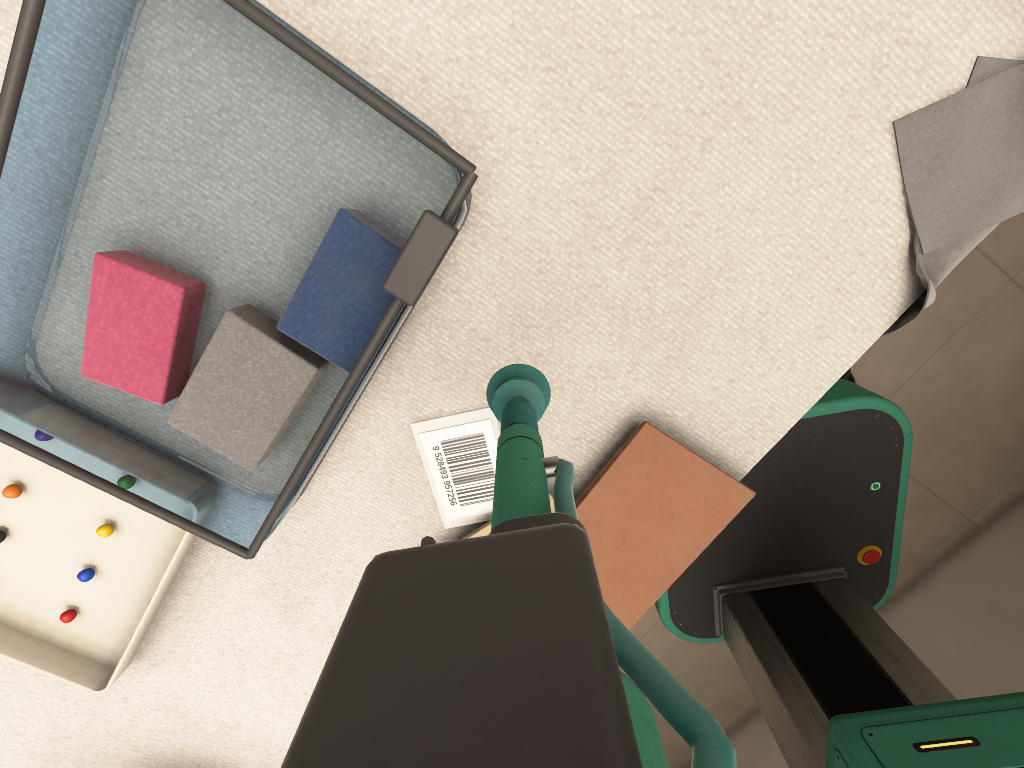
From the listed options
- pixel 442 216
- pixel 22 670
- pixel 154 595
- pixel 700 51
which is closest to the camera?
pixel 442 216

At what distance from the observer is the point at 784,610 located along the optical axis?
86.9 cm

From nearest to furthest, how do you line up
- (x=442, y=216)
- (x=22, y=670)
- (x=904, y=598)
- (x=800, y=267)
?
(x=442, y=216) < (x=800, y=267) < (x=22, y=670) < (x=904, y=598)

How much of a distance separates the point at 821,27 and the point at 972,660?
1525 mm

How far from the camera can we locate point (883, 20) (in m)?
0.235

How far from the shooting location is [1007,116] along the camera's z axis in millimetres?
248

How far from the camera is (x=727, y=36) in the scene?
0.237m

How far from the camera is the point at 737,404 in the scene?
0.309 meters

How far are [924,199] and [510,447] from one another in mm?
290

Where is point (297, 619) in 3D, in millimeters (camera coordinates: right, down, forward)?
(-178, 195, 376)

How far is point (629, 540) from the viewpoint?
1.065 ft

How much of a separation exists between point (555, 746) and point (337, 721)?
0.021 meters

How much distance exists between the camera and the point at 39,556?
350mm

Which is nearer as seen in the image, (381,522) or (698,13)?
(698,13)

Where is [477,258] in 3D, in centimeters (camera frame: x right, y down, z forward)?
(-2.1, -7.7, 27.6)

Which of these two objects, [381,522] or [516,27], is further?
[381,522]

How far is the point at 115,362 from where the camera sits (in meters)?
0.272

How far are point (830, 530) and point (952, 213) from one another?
0.830 metres

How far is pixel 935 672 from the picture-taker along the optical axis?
1.130m

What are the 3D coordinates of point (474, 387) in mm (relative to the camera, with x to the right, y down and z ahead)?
(-25, 2, 305)

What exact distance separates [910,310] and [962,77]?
0.134 metres

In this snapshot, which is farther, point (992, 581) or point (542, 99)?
point (992, 581)

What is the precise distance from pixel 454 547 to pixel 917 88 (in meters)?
0.344
